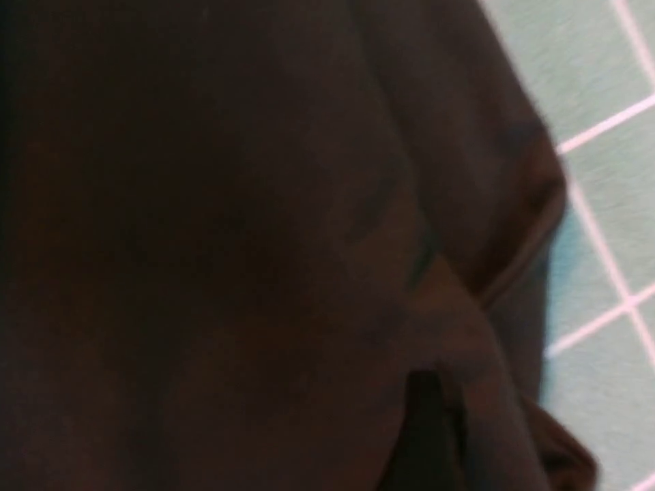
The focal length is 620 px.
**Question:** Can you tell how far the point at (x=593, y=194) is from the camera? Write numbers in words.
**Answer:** sixteen centimetres

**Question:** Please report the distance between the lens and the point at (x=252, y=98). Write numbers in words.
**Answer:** fifteen centimetres

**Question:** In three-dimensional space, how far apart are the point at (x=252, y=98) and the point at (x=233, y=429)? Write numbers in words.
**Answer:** eight centimetres

